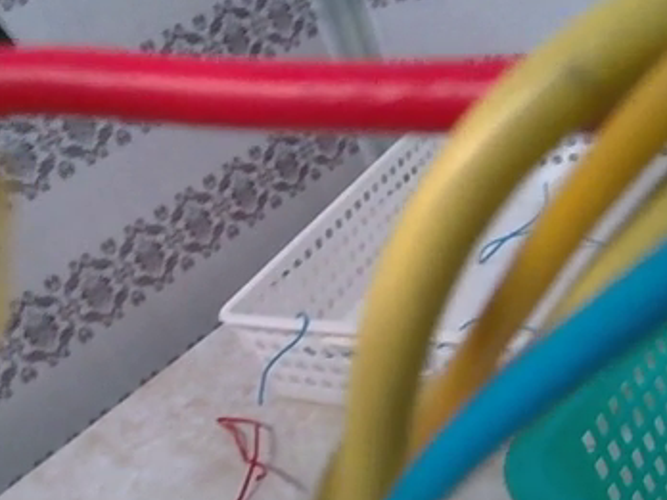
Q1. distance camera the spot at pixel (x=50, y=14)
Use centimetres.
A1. around 61.9 centimetres

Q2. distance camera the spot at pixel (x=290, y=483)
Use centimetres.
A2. around 46.0 centimetres

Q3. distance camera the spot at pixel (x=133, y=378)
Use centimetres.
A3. around 69.9 centimetres

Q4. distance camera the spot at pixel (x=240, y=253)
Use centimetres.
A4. around 76.6 centimetres

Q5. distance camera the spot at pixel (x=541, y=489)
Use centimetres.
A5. around 25.5 centimetres

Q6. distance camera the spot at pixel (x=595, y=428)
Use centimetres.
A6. around 29.2 centimetres

